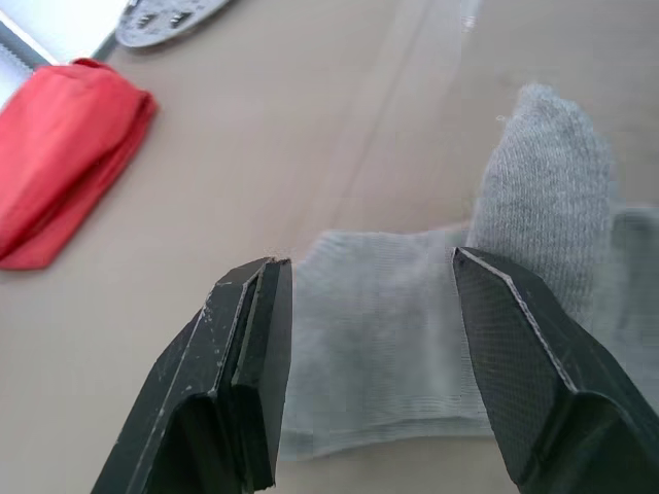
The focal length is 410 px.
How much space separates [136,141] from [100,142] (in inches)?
1.20

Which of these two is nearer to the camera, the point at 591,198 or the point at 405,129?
the point at 591,198

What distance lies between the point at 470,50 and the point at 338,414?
0.710 feet

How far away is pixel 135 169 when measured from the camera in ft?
1.203

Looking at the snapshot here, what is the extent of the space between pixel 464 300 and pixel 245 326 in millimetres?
53

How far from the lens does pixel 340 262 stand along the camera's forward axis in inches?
8.07

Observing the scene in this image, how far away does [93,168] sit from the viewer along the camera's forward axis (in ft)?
1.135

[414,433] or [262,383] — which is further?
[414,433]

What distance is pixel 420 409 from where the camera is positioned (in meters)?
0.151

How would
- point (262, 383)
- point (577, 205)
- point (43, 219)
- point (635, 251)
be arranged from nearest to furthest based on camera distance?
point (262, 383)
point (577, 205)
point (635, 251)
point (43, 219)

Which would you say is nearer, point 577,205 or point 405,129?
point 577,205

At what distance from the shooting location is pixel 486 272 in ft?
0.264

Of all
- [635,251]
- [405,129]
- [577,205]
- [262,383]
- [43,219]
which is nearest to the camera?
[262,383]

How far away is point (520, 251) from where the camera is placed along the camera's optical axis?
92mm

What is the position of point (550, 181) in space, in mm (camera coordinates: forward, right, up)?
(93, 51, 15)

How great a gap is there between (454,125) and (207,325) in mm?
193

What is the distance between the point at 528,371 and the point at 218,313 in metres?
0.051

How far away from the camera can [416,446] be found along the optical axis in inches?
5.78

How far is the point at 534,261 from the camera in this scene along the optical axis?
9.0 centimetres

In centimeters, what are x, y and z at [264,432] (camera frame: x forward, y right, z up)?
(6.1, -1.0, -2.8)

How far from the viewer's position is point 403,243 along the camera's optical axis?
0.634 ft

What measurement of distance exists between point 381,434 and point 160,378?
0.384 feet

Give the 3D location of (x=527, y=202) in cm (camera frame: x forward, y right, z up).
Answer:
(9.3, 4.5, 1.0)
